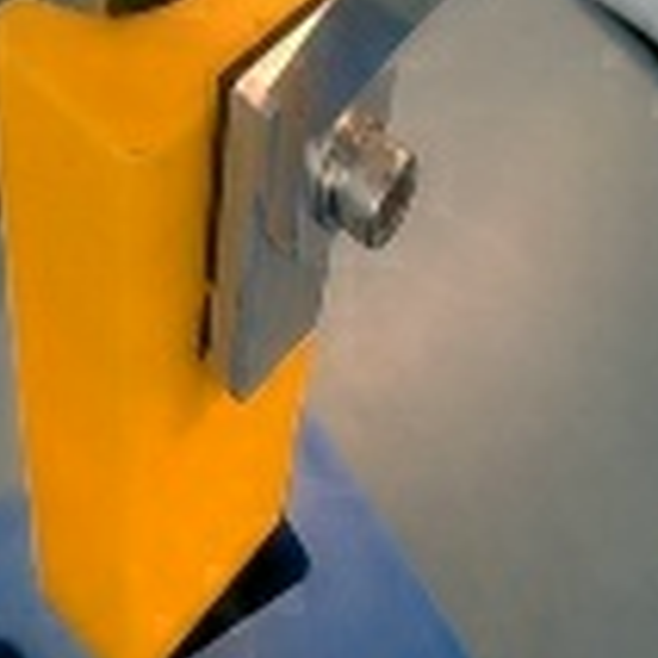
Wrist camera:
closer to camera (pixel column 189, row 599 vs pixel column 487, row 257):
pixel column 189, row 599
pixel column 90, row 443 camera distance:
5.7 in
pixel column 555, row 90 camera distance:
17.9 in
closer to viewer pixel column 524, row 654 vs pixel column 648, row 108:
pixel column 524, row 654
real distance pixel column 487, row 257 to pixel column 648, row 108:
4.2 in
pixel column 617, row 512 depth:
13.6 in
